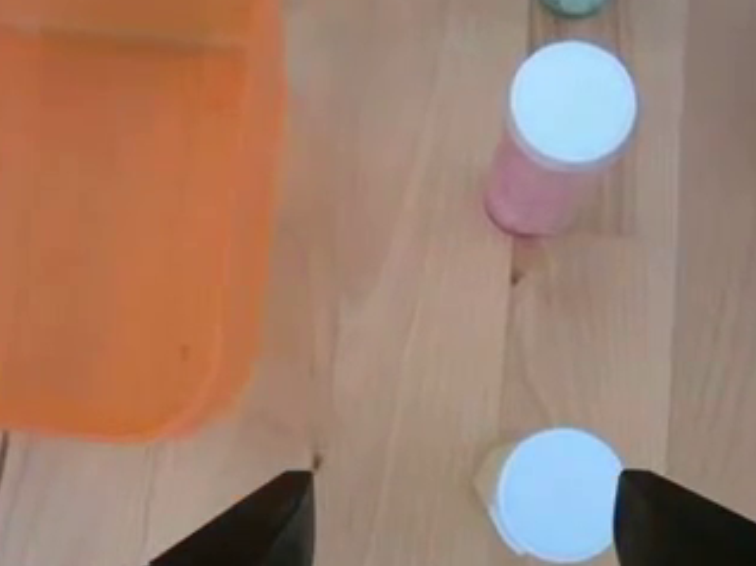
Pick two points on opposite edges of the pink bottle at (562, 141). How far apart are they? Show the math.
True span ~ 2.3 cm
Opposite edges: (508, 128), (617, 155)
Span in the image = sqrt((617 - 508)**2 + (155 - 128)**2) = 112 px
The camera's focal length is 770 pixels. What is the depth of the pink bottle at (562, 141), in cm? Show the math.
Distance = focal length * true span / span in the image = 770 * 2.3 / 112 = 15.8 cm
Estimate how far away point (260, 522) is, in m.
0.087
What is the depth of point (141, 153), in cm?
22.4
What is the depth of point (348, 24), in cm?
22.8
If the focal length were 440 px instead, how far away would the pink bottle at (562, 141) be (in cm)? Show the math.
Distance = focal length * true span / span in the image = 440 * 2.3 / 112 = 9.0 cm
